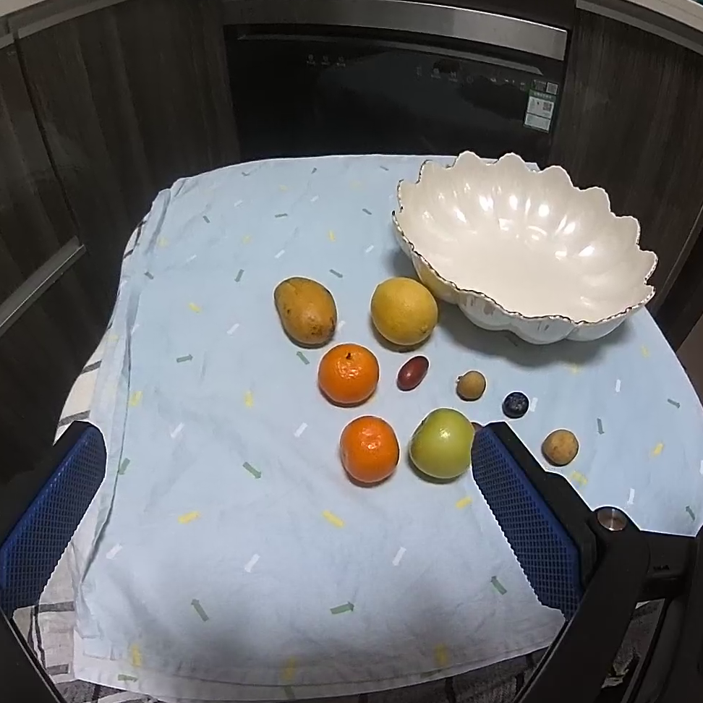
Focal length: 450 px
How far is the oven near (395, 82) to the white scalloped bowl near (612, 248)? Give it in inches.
17.2in.
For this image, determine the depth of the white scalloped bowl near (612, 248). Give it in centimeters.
39.6cm.
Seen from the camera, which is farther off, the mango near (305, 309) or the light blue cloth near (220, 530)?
The mango.
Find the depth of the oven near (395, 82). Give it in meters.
0.655m.
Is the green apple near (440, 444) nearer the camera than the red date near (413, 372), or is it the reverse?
The green apple.
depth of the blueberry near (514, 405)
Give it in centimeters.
31.1cm.
